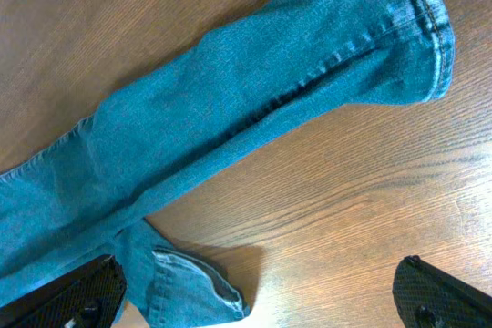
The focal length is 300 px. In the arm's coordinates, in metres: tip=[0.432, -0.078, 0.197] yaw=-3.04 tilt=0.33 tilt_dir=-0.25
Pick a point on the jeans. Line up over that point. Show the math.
Jeans: pixel (318, 55)
Spot straight below the gripper: (325, 135)
Gap right in the picture: about -0.010 m
Gap up in the picture: about 0.071 m
Picture right, in the arm's axes = (cos(yaw), sin(yaw)) = (cos(-3.04), sin(-3.04)) = (-0.995, -0.101)
Picture up, in the arm's axes = (-sin(yaw), cos(yaw)) = (0.101, -0.995)
Move = gap right * picture right + gap up * picture up = -0.010 * (-0.995, -0.101) + 0.071 * (0.101, -0.995) = (0.017, -0.070) m
Target = tip + move = (0.432, -0.078) + (0.017, -0.070) = (0.449, -0.148) m
Distance to move = sqrt(0.017^2 + (-0.070)^2) = 0.072 m
Lined up already (within 0.02 m)? 0.072 >= 0.02, so no
